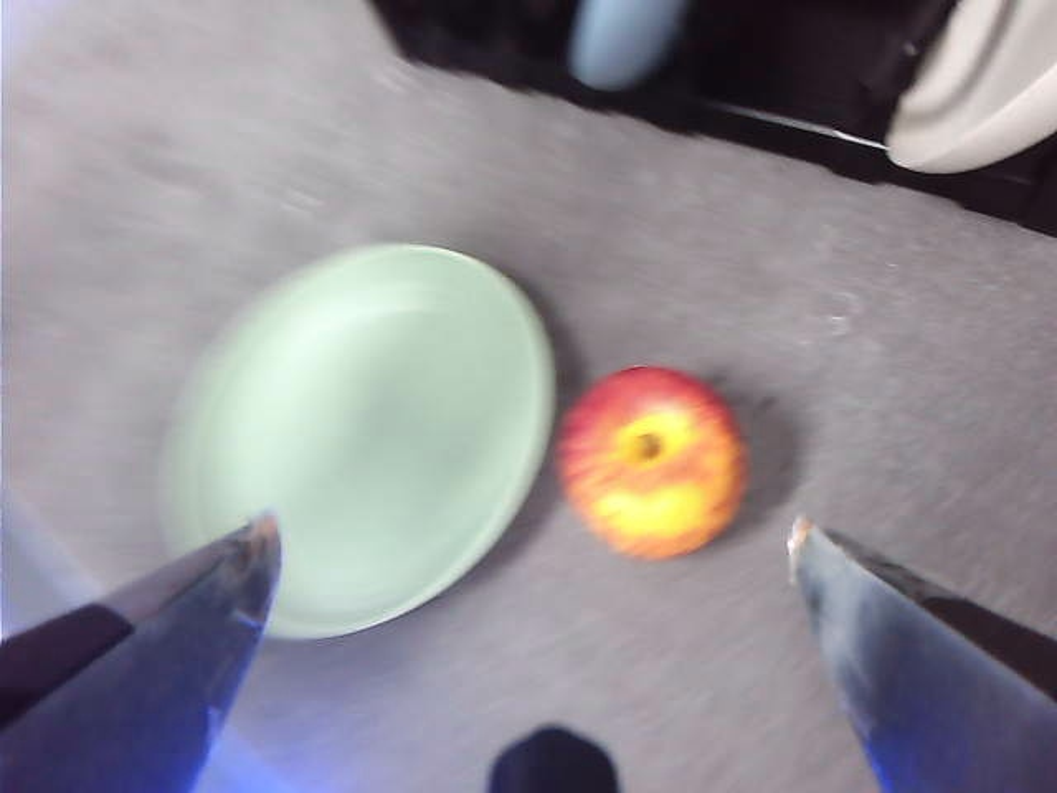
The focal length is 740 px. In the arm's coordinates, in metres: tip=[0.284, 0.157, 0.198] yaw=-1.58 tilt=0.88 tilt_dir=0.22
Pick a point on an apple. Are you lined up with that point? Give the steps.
Apple: at (651, 450)
Where the gripper would land if it went straight down: (661, 672)
Gap right in the image ≈ 0.008 m
Gap up in the image ≈ 0.070 m
Image right, in the arm's axes = (cos(yaw), sin(yaw)) = (cos(-1.58), sin(-1.58)) = (-0.009, -1.000)
Image up, in the arm's axes = (-sin(yaw), cos(yaw)) = (1.000, -0.009)
Move = gap right × image right + gap up × image up = 0.008 × (-0.009, -1.000) + 0.070 × (1.000, -0.009) = (0.070, -0.009) m
Goal = tip + move = (0.284, 0.157) + (0.070, -0.009) = (0.354, 0.148) m
Length of the move = √(0.070² + (-0.009)²) = 0.071 m
Lined up (within 0.02 m)? 0.071 ≥ 0.02, so no
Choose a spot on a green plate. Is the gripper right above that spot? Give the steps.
Green plate: at (372, 405)
Where the gripper would land if it went straight down: (661, 672)
Gap right in the image ≈ -0.141 m
Gap up in the image ≈ 0.134 m
Image right, in the arm's axes = (cos(yaw), sin(yaw)) = (cos(-1.58), sin(-1.58)) = (-0.009, -1.000)
Image up, in the arm's axes = (-sin(yaw), cos(yaw)) = (1.000, -0.009)
Move = gap right × image right + gap up × image up = -0.141 × (-0.009, -1.000) + 0.134 × (1.000, -0.009) = (0.135, 0.140) m
Goal = tip + move = (0.284, 0.157) + (0.135, 0.140) = (0.419, 0.297) m
Length of the move = √(0.135² + 0.140²) = 0.194 m
Lined up (within 0.02 m)? 0.194 ≥ 0.02, so no
